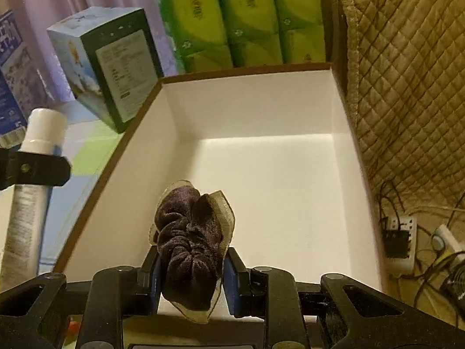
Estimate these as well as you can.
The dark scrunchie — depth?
approx. 12.7 centimetres
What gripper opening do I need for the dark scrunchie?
approx. 2.4 centimetres
